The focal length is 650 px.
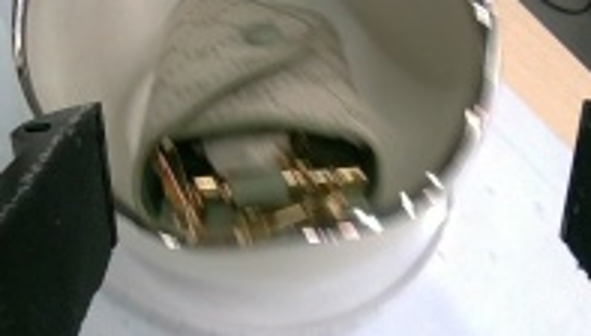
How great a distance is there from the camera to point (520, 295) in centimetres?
26.4

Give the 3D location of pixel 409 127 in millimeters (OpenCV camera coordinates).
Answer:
(30, -10, 171)

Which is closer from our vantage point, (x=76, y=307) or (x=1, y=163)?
(x=76, y=307)

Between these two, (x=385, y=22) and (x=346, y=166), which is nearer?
(x=346, y=166)

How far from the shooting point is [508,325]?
0.838 feet

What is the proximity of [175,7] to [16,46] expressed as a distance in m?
0.065

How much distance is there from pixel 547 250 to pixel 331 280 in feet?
0.354

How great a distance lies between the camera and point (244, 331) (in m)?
0.210

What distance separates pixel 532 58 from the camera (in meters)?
0.350

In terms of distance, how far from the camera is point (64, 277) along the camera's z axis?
92 mm

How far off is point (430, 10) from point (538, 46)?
209 mm

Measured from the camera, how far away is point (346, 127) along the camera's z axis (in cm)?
16.3

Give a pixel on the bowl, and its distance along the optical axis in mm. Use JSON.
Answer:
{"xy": [103, 1], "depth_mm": 198}

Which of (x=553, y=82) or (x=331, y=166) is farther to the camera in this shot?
(x=553, y=82)

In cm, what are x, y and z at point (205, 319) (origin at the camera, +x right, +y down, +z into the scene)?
(-2.9, 4.8, 20.6)

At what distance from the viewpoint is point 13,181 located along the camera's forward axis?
0.084 meters

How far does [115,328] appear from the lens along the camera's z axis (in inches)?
8.23

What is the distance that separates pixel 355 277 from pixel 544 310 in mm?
89

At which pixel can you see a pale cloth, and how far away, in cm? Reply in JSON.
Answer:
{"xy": [244, 76], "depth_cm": 16.7}
